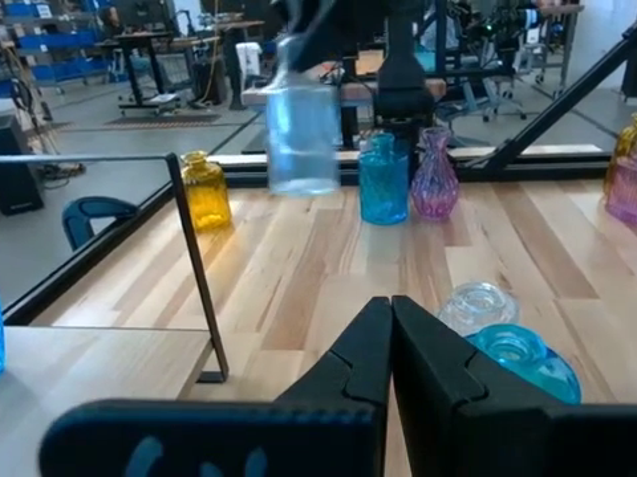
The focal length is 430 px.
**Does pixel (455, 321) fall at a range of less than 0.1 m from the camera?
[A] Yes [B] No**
[B]

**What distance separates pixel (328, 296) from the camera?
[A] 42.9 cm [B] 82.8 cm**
[A]

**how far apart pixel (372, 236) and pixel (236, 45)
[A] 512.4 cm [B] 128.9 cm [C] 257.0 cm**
[A]

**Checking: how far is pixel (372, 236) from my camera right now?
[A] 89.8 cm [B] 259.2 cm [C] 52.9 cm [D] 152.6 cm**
[C]

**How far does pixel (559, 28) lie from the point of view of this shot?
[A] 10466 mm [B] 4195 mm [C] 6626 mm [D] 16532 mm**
[B]

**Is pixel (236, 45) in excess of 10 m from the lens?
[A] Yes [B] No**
[B]

